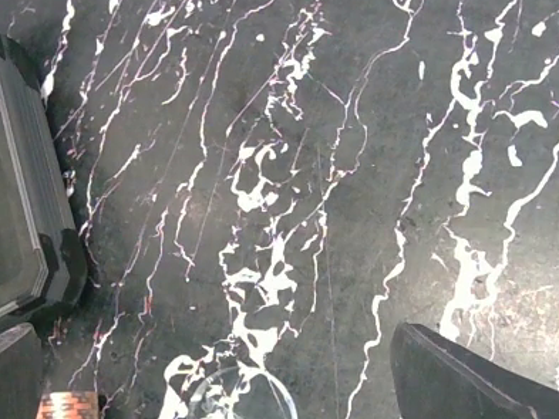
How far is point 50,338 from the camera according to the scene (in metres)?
0.393

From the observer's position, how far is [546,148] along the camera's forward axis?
31.8cm

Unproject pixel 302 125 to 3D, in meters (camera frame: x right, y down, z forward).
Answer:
(0.012, -0.048, 0.366)

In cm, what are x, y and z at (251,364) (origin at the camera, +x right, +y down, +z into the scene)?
(-1.6, 8.7, 34.2)

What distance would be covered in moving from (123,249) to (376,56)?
193 millimetres

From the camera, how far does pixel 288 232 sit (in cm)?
35.4

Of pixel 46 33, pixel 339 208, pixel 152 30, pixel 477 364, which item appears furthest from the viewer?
pixel 46 33

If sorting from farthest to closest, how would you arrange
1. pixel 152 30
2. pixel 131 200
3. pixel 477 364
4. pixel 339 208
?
pixel 152 30, pixel 131 200, pixel 339 208, pixel 477 364

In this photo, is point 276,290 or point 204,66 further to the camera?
point 204,66

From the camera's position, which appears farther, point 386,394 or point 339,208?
point 339,208

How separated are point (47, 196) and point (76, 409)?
0.130 meters

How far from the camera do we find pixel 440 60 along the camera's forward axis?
0.348 meters

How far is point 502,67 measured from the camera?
335 millimetres

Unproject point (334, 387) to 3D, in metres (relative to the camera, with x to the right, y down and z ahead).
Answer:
(0.029, 0.094, 0.323)

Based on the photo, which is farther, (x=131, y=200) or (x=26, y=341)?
(x=131, y=200)

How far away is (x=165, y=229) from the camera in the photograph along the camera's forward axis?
1.253 ft

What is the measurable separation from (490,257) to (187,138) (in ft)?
0.634

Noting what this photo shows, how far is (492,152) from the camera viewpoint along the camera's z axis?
1.069ft

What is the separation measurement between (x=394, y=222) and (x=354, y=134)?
0.056 m

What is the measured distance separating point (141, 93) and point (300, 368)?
21.1 centimetres

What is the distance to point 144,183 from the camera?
39.6cm

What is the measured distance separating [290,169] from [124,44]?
0.160 m

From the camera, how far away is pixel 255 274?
1.161ft
